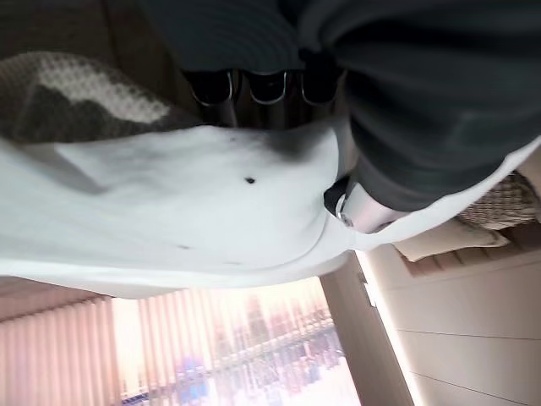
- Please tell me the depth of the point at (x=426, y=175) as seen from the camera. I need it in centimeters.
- 6.8cm
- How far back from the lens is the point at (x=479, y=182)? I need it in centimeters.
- 7.4cm
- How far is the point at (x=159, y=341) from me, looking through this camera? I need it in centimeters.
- 156.3cm
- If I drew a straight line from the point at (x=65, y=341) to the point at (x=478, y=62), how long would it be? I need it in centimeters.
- 202.4cm
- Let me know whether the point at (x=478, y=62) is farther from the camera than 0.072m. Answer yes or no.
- no
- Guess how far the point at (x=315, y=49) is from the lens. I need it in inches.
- 2.4in
